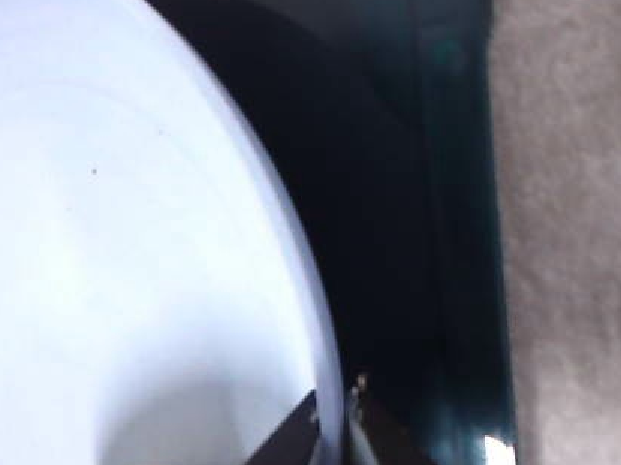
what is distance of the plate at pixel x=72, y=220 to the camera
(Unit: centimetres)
The depth is 18 cm.
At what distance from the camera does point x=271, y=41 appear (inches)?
It's 6 in away.
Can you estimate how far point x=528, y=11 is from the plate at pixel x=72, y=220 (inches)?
That's roughly 5 in.
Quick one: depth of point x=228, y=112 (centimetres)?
12 cm.
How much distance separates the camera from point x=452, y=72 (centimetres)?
Maybe 13 cm.
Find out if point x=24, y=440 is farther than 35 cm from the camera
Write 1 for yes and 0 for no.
0
